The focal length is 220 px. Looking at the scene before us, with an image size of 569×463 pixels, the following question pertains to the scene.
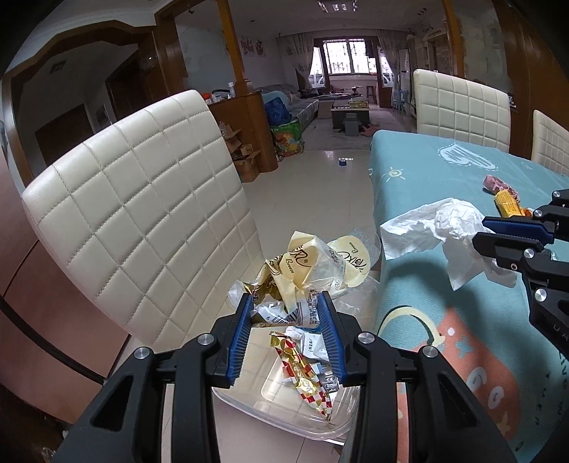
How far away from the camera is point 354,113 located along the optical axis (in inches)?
102.22

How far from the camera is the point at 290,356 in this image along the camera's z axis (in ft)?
1.178

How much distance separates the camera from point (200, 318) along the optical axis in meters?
0.409

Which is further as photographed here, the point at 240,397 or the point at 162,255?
the point at 240,397

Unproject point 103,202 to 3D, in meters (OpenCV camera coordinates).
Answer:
(-0.250, -0.055, 0.221)

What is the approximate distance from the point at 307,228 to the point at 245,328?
4.517 ft

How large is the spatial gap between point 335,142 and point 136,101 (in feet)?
9.232

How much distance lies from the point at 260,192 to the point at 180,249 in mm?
1638

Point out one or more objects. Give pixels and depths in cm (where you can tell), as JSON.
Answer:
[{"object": "red-gold wrapper", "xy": [302, 374], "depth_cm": 34.8}, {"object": "clear plastic bin", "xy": [285, 410]}, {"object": "tissue", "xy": [441, 232], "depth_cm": 12.8}]

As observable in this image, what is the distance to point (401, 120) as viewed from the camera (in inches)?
130.39

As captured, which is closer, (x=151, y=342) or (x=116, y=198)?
(x=116, y=198)

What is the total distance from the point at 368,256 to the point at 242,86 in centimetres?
223.2

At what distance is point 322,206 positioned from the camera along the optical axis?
63.31 inches

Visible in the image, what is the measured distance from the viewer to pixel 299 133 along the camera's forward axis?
2.426 metres

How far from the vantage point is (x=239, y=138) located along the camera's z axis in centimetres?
202.5

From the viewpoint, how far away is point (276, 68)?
3952 millimetres

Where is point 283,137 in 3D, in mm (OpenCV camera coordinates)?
(-18, -1212, 2322)

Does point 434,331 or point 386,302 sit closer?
point 434,331
